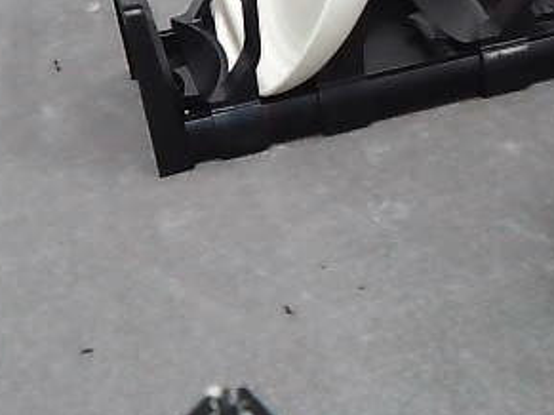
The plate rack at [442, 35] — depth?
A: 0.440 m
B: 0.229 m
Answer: A
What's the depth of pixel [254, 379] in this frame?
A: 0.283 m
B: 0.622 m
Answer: A
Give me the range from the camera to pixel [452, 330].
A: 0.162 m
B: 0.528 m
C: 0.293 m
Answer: C
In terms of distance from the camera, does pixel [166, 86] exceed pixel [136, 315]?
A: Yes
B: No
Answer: A
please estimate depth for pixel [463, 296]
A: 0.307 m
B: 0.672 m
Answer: A
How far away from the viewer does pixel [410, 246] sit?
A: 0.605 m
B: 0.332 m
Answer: B
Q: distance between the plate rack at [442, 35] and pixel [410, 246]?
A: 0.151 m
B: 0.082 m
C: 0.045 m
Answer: A
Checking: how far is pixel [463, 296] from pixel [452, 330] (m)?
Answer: 0.018 m
